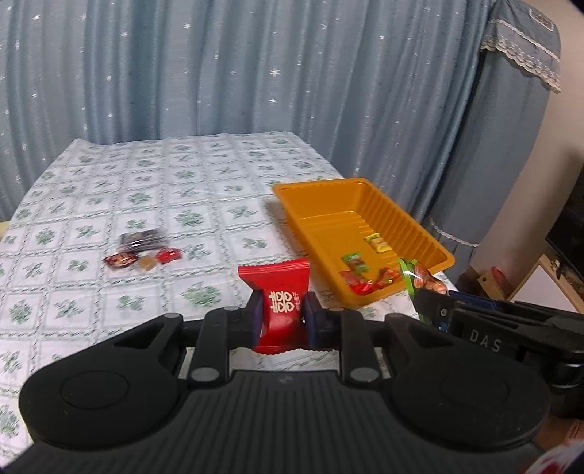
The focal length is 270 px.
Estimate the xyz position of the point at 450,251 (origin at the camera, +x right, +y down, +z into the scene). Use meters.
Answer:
(0.913, 0.114, 1.303)

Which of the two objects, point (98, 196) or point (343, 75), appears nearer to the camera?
point (98, 196)

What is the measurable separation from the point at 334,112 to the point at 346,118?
54 mm

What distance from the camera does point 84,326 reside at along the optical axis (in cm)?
27.2

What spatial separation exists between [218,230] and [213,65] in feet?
1.887

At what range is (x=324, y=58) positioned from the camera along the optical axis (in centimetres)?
86.6

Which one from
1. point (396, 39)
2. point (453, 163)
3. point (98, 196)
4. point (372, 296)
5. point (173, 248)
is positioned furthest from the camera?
point (453, 163)

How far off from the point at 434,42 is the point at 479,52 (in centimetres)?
25.2

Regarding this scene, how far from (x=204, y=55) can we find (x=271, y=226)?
23.61 inches

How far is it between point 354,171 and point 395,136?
352mm

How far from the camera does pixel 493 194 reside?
105.2 centimetres

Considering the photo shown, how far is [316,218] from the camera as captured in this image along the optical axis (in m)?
0.527

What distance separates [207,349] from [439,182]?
5.044 feet

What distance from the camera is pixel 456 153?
1145 mm

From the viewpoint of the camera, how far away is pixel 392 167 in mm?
1331

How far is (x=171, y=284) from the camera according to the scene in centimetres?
35.7

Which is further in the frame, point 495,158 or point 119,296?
point 495,158

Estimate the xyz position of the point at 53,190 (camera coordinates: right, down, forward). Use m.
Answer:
(-0.562, -0.099, 0.481)

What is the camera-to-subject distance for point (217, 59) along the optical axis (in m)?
0.706

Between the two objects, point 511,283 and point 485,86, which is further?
point 511,283

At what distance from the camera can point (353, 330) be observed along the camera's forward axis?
0.085 m

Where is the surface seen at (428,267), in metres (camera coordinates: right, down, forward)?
(0.239, 0.060, 0.407)

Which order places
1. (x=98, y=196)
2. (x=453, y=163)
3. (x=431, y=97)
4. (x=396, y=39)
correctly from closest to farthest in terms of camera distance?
(x=98, y=196)
(x=396, y=39)
(x=431, y=97)
(x=453, y=163)
